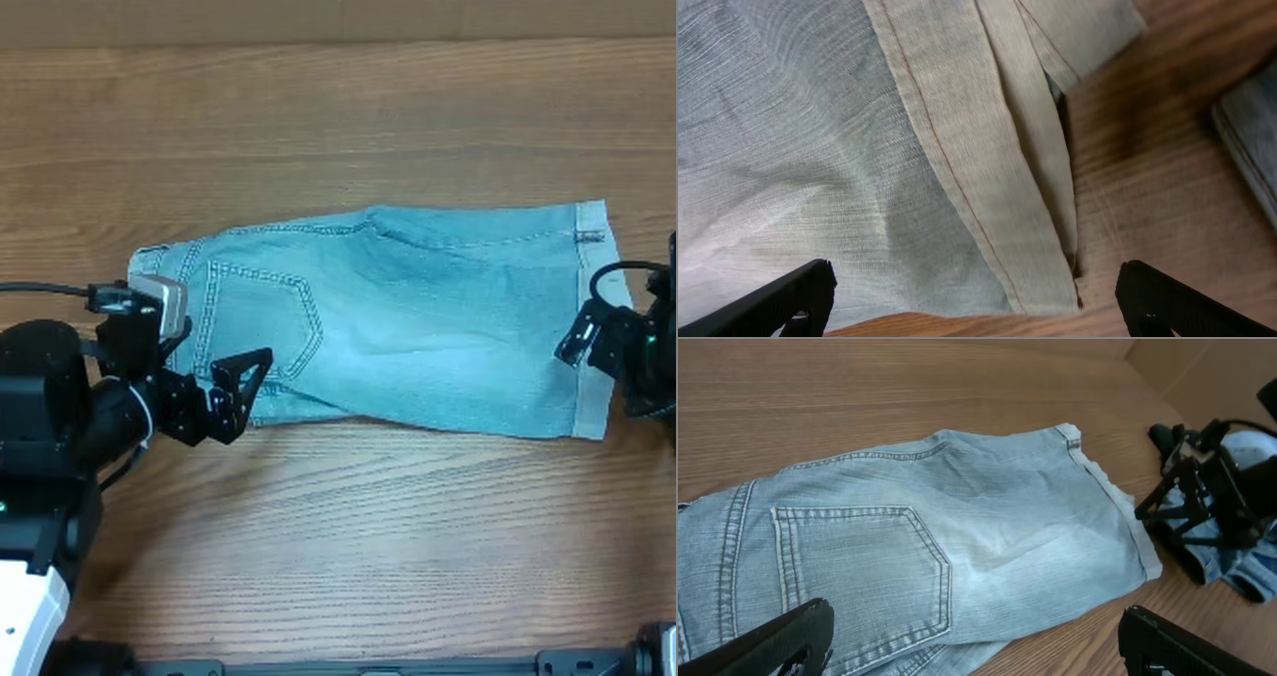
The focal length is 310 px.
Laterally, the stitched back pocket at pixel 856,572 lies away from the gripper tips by nine centimetres to the left.
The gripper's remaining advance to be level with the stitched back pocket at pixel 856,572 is eleven centimetres.
